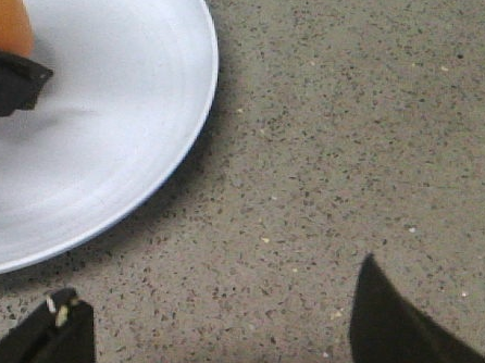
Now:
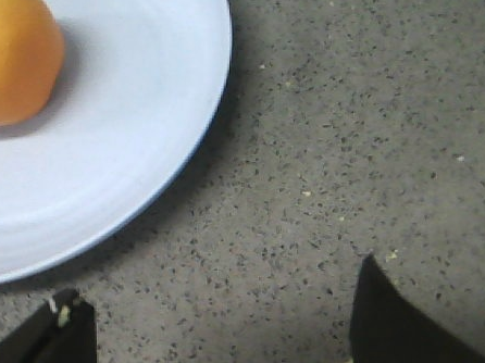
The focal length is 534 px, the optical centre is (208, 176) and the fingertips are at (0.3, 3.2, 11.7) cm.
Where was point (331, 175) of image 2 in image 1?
[290, 226]
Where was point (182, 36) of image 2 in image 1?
[167, 65]
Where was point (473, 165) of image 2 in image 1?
[422, 239]
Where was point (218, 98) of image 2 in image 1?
[197, 131]
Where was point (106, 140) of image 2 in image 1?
[74, 154]
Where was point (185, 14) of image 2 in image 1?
[173, 46]
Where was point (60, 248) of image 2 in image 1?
[10, 256]
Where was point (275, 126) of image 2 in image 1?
[244, 169]
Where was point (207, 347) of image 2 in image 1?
out of view
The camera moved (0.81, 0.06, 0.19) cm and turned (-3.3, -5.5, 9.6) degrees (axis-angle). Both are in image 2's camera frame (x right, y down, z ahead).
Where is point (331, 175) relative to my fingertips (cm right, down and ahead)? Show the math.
In image 1: (290, 226)
Lens distortion: small
Without the rotation = (290, 226) rotated by (3.3, 5.5, -9.6) degrees = (348, 177)
Shift in x = 348 - 331 = 17 px
Pixels from centre = 348 - 208 = 140 px
Depth = (focal length * move right - pixels from centre * move ahead) / shift = (534 * 0.81 - 140 * 0.19) / 17 = (432.54 - 26.6) / 17 = 405.94 / 17 = 23.9 cm
Right of the camera = (x - centre x) * depth / focal length = (331 - 208) * 23.9 / 534 = 5.5 cm
Down from the camera = (y - centre y) * depth / focal length = (175 - 176) * 23.9 / 534 = 0.0 cm
From the fingertips = (right, down, depth) - fingertips = (5.5, 0.0, 23.9) - (0.3, 3.2, 11.7) = (5.2, -3.2, 12.2) cm
Between the fingers? no
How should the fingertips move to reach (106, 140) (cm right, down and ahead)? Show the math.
In image 1: (74, 154)
Lens distortion: small
Without the rotation = (74, 154) rotated by (3.3, 5.5, -9.6) degrees = (123, 142)
Shift in x = 123 - 106 = 17 px
Pixels from centre = 123 - 208 = -85 px
Depth = (focal length * move right - pixels from centre * move ahead) / shift = (534 * 0.81 - (-85) * 0.19) / 17 = (432.54 - (-16.15)) / 17 = 448.69 / 17 = 26.4 cm
Right of the camera = (x - centre x) * depth / focal length = (106 - 208) * 26.4 / 534 = -5.0 cm
Down from the camera = (y - centre y) * depth / focal length = (140 - 176) * 26.4 / 534 = -1.8 cm
From the fingertips = (right, down, depth) - fingertips = (-5.0, -1.8, 26.4) - (0.3, 3.2, 11.7) = (-5.3, -5.0, 14.7) cm
Between the fingers? no
